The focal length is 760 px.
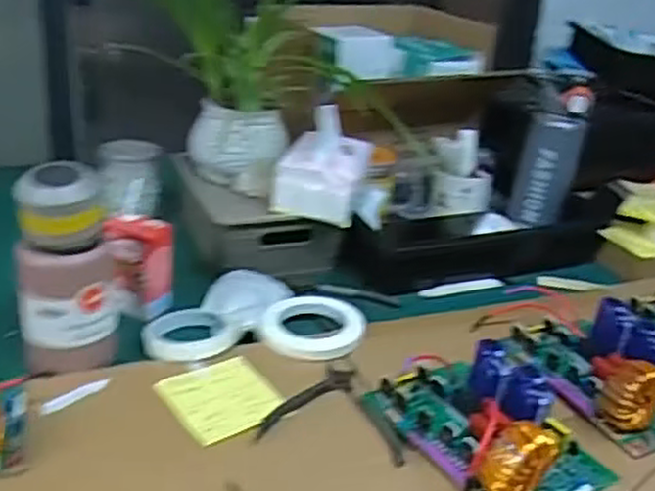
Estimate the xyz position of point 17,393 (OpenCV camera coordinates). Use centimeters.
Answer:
(-28.2, 13.5, 68.3)

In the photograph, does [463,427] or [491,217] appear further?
[491,217]

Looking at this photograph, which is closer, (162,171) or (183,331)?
(183,331)

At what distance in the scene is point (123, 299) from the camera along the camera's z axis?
2.733 ft

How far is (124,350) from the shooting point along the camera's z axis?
2.525 ft

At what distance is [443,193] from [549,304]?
288mm

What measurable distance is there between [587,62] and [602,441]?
0.808 meters

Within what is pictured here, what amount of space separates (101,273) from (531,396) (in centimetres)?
41.8

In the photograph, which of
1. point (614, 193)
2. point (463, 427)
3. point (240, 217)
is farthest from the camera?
point (614, 193)

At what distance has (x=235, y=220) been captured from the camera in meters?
0.901

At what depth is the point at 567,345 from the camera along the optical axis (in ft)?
2.693

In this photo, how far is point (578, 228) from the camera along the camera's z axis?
102.9cm

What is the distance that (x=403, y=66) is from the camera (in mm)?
1194

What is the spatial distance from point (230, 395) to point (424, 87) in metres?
0.686

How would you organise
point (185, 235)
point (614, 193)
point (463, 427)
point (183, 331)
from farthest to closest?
point (614, 193) > point (185, 235) > point (183, 331) > point (463, 427)

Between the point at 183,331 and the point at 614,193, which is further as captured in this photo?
the point at 614,193

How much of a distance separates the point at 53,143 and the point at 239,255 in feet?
1.672

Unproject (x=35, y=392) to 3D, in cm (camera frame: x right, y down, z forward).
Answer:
(-26.8, 13.5, 69.1)

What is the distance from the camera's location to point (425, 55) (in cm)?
118.8

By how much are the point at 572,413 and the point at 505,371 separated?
0.097 meters

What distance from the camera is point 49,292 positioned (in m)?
0.709

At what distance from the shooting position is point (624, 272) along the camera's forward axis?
1.023 meters

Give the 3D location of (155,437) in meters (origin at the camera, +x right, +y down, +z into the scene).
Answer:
(-0.151, 0.168, 0.659)
